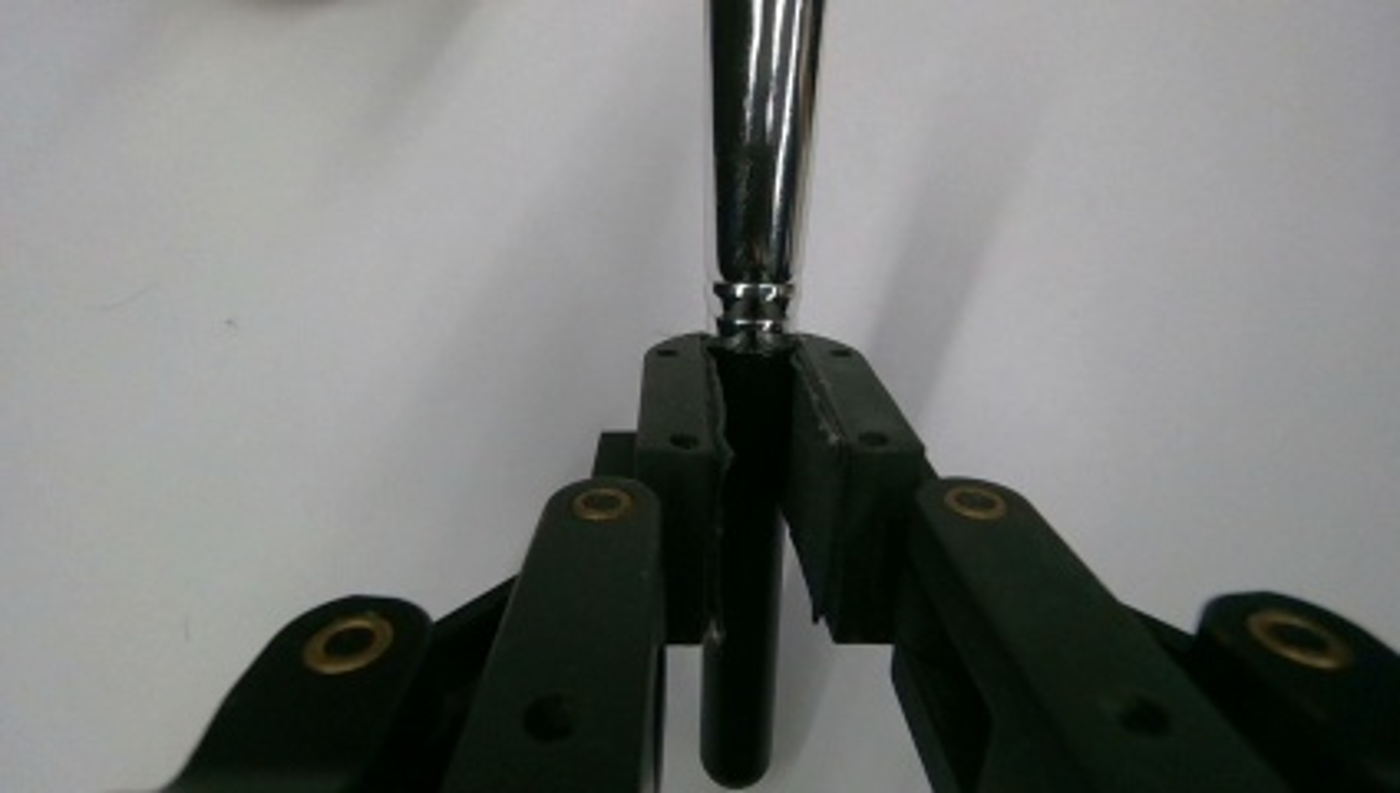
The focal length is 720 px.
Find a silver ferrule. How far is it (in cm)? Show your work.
Position in the image: (774, 120)
Edge pixels: (711, 172), (804, 173)
Apparent size = √((804 − 711)² + (173 − 172)²) = 93 px
True size ≈ 1.2 cm
Depth = focal length × true size ÷ apparent size = 720 × 1.2 ÷ 93 = 9.3 cm
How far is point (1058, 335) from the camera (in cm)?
14.9
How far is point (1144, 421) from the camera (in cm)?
14.2
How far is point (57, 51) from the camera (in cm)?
18.7
